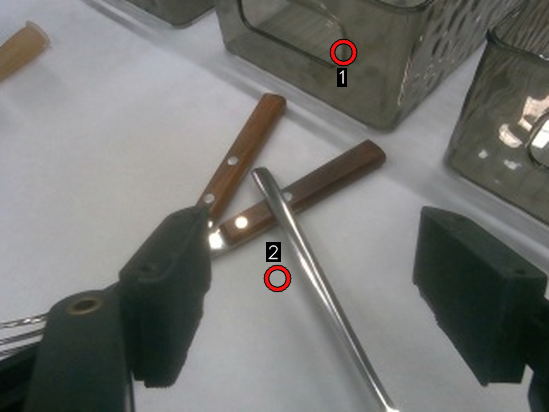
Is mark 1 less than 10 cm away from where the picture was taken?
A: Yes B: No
B: No
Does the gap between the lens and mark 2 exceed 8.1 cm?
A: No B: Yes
B: Yes
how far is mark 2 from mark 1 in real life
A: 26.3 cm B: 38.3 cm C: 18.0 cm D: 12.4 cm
D: 12.4 cm
